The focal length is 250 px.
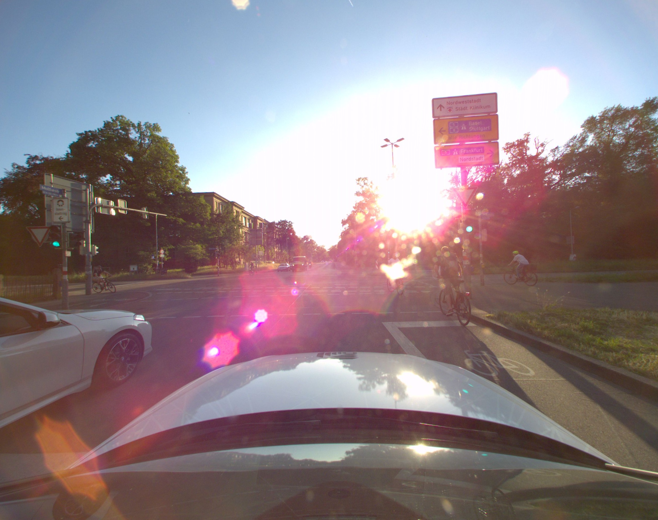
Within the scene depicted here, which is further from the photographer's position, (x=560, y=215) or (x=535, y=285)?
(x=560, y=215)

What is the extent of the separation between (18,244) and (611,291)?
64528mm

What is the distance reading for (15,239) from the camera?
37.9 m

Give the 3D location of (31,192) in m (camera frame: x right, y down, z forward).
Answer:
(-47.11, -10.18, 38.33)

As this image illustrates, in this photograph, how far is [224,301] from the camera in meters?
10.0

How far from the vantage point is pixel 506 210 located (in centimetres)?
3452

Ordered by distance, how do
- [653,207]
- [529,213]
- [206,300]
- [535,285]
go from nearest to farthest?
[206,300] < [535,285] < [529,213] < [653,207]

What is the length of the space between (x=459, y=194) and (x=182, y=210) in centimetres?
4575

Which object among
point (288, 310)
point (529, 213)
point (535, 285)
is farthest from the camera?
point (529, 213)

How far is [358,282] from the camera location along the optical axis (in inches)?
621

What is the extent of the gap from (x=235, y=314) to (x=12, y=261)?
62252 mm

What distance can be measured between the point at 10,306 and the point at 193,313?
584 centimetres

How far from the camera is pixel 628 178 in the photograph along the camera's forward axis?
101ft

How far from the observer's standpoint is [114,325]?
308cm

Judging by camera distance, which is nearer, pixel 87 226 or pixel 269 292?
pixel 269 292

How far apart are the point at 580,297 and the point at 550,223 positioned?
38872 millimetres

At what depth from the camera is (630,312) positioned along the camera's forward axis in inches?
209

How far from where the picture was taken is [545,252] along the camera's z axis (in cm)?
3629

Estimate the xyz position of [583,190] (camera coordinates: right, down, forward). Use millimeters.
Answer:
(37077, -9999, 36486)

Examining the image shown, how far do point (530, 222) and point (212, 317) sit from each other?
1644 inches

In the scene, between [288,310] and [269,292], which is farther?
[269,292]

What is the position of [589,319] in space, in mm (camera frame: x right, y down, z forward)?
(5257, 1227, 5050)

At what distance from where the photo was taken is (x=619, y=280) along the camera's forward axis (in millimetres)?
11606
